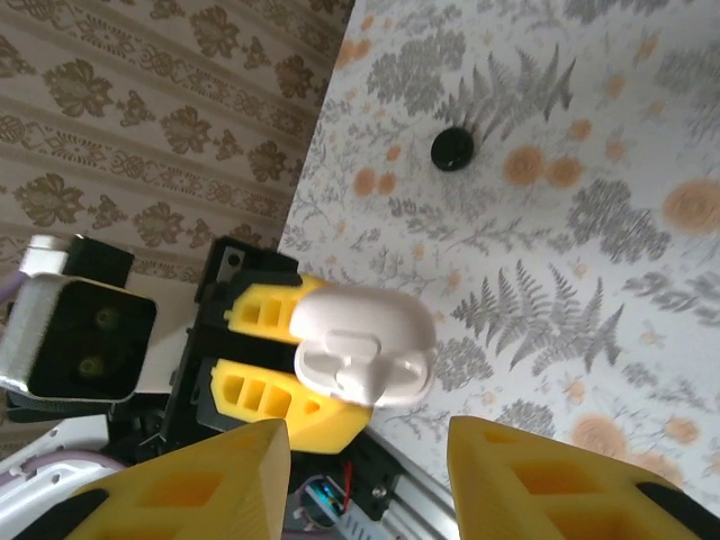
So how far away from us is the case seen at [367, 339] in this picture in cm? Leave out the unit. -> 12.5
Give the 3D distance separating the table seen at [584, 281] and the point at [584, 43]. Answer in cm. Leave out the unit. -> 22.1
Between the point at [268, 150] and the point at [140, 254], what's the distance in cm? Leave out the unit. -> 25.5
